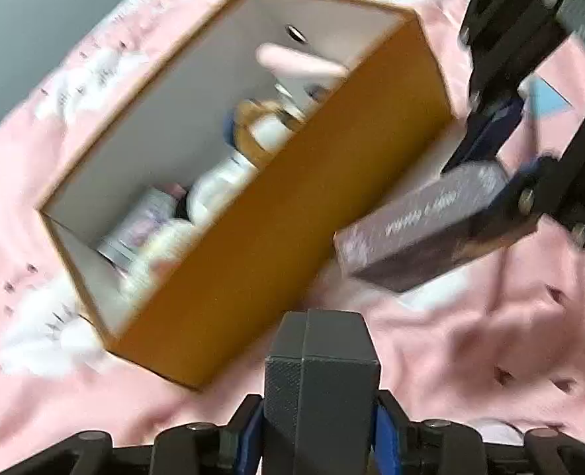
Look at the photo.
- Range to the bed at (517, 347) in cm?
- around 28.0 centimeters
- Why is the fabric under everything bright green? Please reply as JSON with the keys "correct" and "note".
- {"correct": false, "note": "The fabric isn't green; it is mostly pink with white patches."}
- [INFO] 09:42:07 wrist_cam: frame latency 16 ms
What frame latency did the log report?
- 16 ms
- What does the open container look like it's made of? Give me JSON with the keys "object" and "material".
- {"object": "open container", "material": "apparently cardboard"}
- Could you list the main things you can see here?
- Open box of small items, patterned fabric, dark gripper fingers
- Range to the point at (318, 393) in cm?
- around 13.2 centimeters
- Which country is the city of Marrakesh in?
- Morocco
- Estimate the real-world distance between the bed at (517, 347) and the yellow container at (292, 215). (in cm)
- around 16.8 centimeters
